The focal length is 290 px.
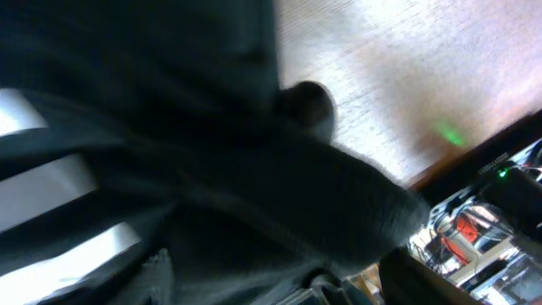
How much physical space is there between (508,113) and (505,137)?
0.049 m

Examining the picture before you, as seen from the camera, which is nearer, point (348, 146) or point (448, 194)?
point (348, 146)

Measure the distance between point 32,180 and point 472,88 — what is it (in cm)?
32.8

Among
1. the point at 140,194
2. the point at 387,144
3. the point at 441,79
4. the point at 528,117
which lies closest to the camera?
the point at 140,194

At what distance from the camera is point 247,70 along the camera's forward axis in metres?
0.140

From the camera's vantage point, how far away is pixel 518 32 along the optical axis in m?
0.238

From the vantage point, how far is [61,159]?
0.129 meters

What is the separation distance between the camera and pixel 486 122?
32.5 cm

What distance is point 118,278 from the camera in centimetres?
7.0

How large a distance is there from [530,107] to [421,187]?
16.4cm

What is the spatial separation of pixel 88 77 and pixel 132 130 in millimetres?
27

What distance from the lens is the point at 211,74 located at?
0.440 ft

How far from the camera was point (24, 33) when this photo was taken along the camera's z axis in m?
0.102

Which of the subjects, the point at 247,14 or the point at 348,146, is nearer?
the point at 247,14

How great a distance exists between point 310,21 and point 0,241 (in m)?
0.170

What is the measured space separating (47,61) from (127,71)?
27mm

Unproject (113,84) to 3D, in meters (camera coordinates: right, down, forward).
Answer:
(-0.066, -0.028, 0.124)

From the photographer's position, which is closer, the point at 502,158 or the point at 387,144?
the point at 387,144

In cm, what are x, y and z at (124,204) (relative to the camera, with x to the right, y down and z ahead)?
(-6.8, 2.4, 13.8)

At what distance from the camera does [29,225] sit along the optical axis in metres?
0.124

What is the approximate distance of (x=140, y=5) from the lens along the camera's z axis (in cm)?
11.1

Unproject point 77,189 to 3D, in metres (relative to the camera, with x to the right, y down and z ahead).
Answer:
(-0.087, 0.017, 0.132)

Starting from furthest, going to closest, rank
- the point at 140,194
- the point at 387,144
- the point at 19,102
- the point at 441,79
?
the point at 387,144, the point at 441,79, the point at 140,194, the point at 19,102
